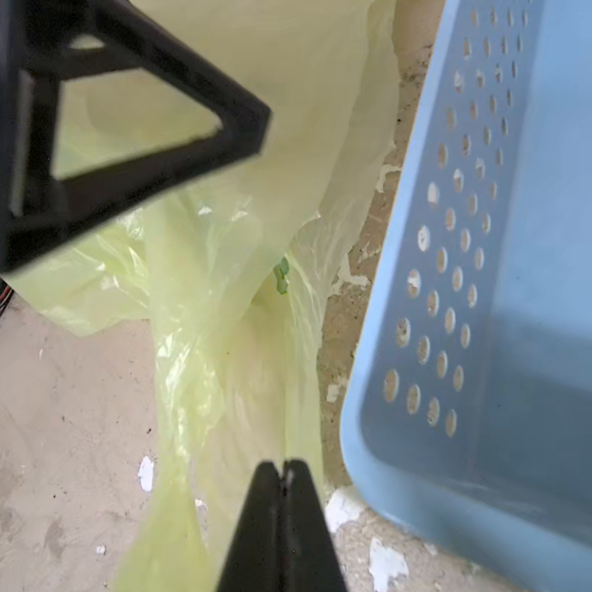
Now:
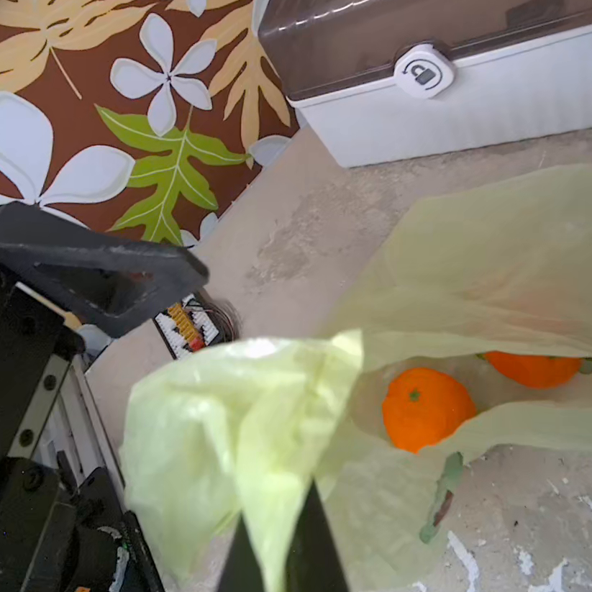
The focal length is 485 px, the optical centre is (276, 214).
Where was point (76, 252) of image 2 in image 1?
moved
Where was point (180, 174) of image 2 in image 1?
out of view
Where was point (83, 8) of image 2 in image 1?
out of view
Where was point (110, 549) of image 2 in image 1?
out of view
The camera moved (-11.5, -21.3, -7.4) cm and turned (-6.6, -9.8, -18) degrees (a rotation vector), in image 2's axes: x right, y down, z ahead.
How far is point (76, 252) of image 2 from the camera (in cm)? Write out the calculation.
Same point in image 1: it moved, so can't triangulate
Depth by eye ≈ 16.0 cm
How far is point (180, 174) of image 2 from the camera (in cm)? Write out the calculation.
Same point in image 1: out of view, so can't triangulate
Depth by eye ≈ 71.9 cm
